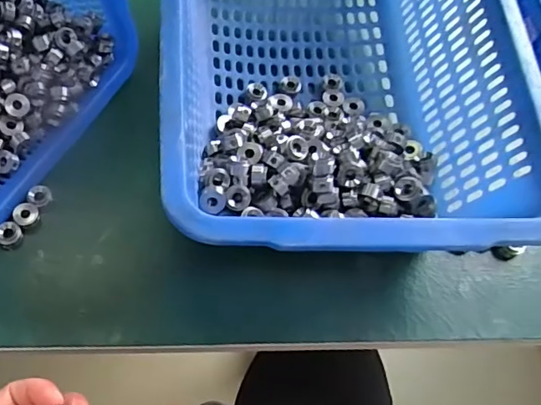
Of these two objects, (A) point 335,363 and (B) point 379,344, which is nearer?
(B) point 379,344

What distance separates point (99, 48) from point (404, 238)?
1.020ft

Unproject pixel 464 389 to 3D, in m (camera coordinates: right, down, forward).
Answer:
(0.390, 0.392, 1.134)

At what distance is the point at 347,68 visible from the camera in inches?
20.74

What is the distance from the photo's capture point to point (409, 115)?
0.51 m

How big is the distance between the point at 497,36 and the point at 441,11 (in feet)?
0.24

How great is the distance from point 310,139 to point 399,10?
0.667 ft

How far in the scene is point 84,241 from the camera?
390mm

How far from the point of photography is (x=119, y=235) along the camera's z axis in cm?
40.1

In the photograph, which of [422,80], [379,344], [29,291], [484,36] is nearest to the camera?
[29,291]

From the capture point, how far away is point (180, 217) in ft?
0.99

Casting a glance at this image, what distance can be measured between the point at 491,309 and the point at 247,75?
292 millimetres

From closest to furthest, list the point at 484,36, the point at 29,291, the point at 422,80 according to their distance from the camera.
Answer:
1. the point at 29,291
2. the point at 484,36
3. the point at 422,80

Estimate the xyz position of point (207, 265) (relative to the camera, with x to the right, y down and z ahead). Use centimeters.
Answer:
(-5.4, 5.3, 41.1)

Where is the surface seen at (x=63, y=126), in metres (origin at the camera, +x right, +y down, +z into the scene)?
(-0.180, -0.066, 0.414)

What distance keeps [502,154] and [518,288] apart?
4.61 inches

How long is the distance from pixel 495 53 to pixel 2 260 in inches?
16.35

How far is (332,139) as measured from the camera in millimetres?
436

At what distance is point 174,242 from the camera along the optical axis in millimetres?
415

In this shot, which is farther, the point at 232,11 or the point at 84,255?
the point at 232,11

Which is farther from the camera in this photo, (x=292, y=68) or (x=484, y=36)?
(x=292, y=68)

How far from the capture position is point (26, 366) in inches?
38.55

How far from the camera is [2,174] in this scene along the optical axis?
390 mm
